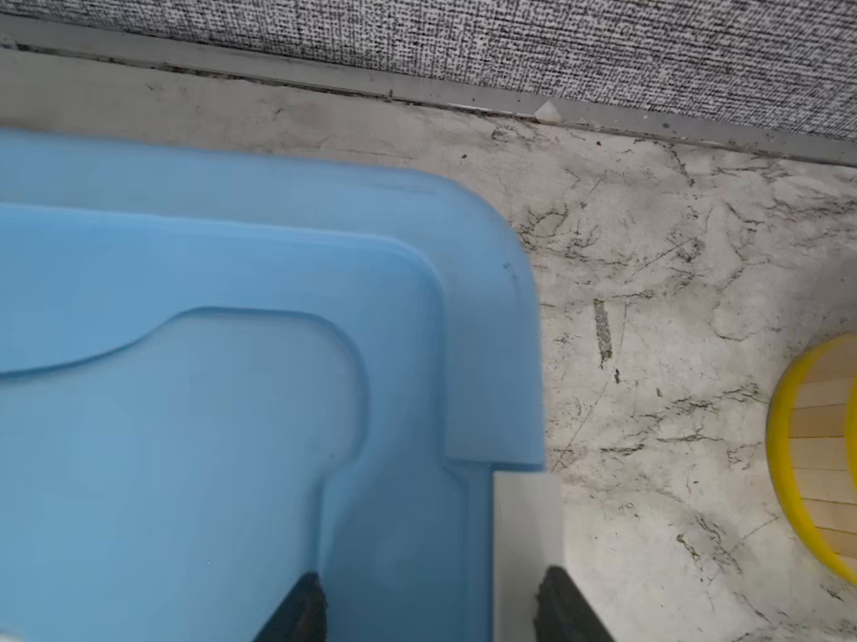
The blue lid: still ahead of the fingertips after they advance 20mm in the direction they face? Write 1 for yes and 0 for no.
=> 1
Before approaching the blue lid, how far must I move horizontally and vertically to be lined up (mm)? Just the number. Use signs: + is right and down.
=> -58, -34
